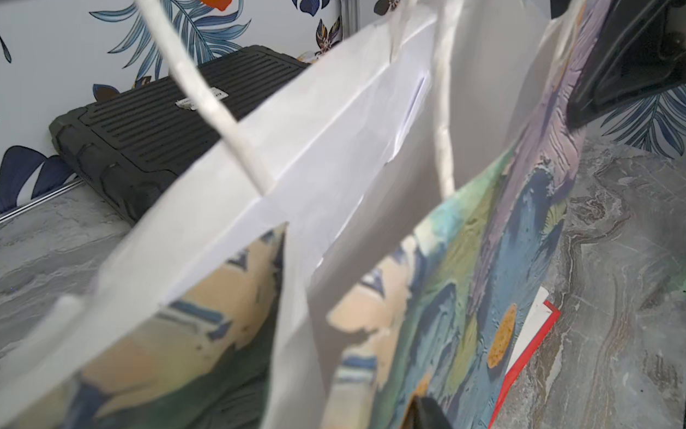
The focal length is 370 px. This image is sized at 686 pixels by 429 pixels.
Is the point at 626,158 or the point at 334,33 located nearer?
the point at 626,158

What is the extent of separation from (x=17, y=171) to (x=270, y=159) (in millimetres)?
609

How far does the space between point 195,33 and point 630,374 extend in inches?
28.58

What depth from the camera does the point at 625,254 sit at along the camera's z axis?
39.8 cm

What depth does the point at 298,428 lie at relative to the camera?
0.074 m

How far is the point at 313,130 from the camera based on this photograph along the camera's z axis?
0.289ft

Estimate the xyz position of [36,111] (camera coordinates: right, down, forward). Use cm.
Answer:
(-40.3, -12.8, 51.6)

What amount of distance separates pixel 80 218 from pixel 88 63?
0.210 meters

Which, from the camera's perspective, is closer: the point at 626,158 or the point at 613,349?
the point at 613,349

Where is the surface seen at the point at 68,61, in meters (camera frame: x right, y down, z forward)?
(-0.367, -0.192, 0.521)

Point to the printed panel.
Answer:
(522,219)

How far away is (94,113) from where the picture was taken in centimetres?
52.2

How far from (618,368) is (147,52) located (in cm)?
71.2

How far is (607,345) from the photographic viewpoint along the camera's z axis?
32.5 cm

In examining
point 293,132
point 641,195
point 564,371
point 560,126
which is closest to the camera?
point 293,132

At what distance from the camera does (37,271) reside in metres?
0.430

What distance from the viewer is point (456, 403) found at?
0.134 meters

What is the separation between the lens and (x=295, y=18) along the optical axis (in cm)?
77.7
